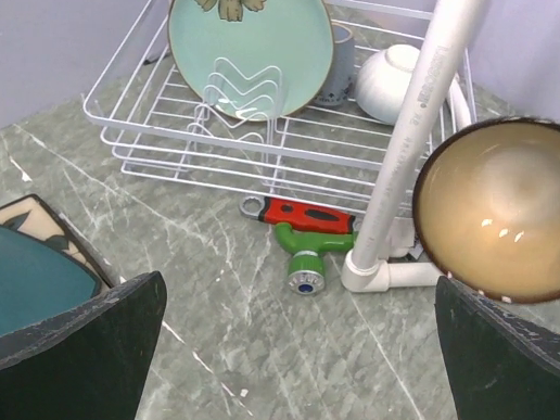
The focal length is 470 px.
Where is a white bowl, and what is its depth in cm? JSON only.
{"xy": [392, 81], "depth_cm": 59.9}
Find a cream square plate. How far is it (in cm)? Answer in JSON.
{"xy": [49, 223], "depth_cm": 48.3}
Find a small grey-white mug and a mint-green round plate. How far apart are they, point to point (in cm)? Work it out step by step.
Small grey-white mug: at (341, 65), depth ≈ 59.9 cm
Mint-green round plate: at (249, 38), depth ≈ 56.9 cm
Offset in the image plane ≈ 11.6 cm
Depth offset = 59.9 - 56.9 = 3.0 cm
Total distance = sqrt(offset in the image plane^2 + depth offset^2) = sqrt(11.6^2 + 3.0^2) = 12.0 cm
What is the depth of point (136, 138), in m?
0.567
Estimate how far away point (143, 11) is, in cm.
60.9
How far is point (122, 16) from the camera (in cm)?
60.9
